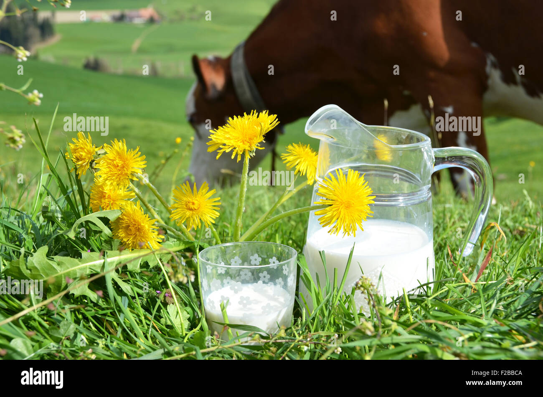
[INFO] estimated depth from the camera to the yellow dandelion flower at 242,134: 49.9 cm
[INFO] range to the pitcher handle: 55.7 cm
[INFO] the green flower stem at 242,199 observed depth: 53.1 cm
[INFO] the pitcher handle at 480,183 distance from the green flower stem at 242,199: 19.0 cm
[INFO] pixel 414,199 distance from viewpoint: 53.7 cm
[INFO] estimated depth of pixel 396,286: 51.6 cm
